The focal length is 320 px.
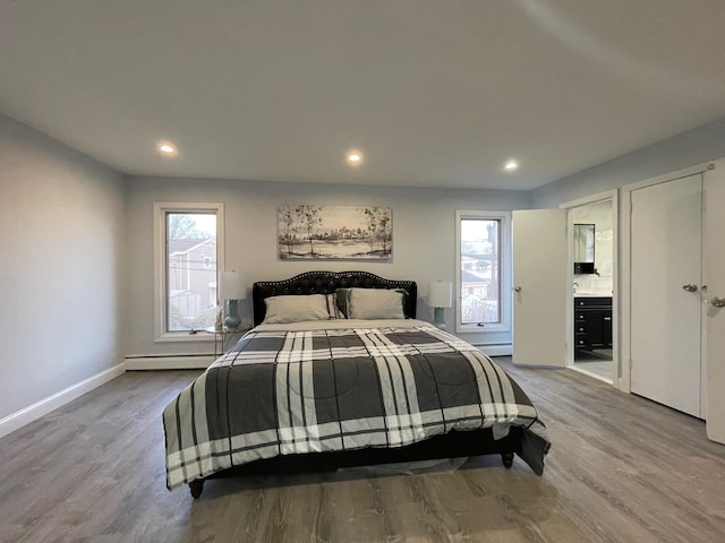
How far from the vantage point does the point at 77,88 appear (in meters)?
2.05

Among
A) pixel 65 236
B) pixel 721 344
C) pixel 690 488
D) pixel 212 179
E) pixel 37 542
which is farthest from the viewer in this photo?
pixel 212 179

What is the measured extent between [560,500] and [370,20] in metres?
2.56

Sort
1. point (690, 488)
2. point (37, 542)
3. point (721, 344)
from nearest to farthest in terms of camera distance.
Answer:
point (37, 542) → point (690, 488) → point (721, 344)

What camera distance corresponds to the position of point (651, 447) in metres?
2.21

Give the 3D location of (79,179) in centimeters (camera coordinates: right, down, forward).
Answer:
(-278, -91, 319)

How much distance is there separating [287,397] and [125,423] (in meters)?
1.78

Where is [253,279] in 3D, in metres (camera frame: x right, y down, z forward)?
(-1.40, 0.11, 4.14)

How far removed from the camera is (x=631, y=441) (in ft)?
7.49

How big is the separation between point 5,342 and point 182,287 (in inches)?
70.4

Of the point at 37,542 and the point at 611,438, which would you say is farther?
the point at 611,438

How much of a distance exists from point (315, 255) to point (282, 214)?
666 millimetres

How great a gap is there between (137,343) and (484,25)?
4595 millimetres

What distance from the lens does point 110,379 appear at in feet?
11.8

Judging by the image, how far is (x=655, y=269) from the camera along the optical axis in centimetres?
300

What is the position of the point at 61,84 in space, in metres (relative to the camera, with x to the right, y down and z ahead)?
(-1.85, -1.15, 1.99)

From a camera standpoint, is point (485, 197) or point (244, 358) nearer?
point (244, 358)

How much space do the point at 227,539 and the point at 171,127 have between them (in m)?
2.77

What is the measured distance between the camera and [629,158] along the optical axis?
3.22 m

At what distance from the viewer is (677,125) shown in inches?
102

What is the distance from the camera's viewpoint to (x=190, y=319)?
4113 millimetres

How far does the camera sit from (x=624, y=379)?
10.7ft

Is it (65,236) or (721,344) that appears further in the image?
(65,236)
